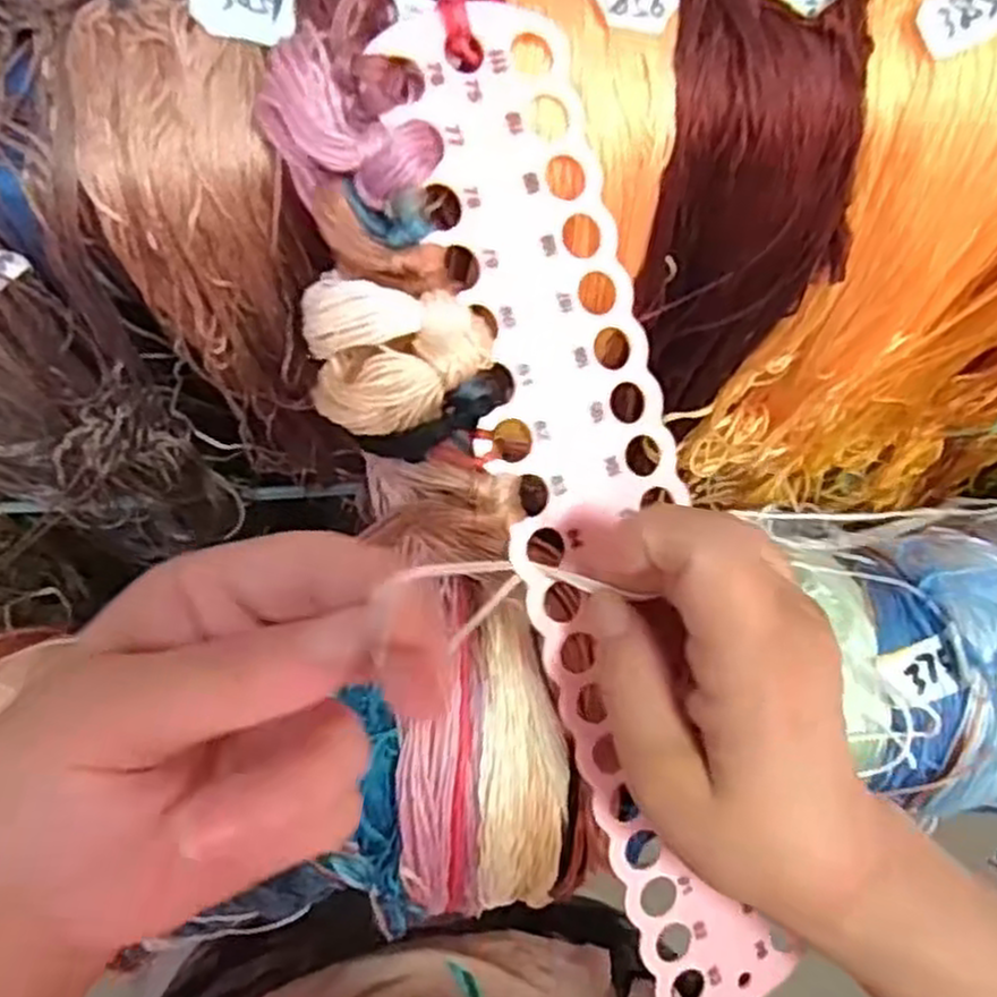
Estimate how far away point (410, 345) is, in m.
0.215
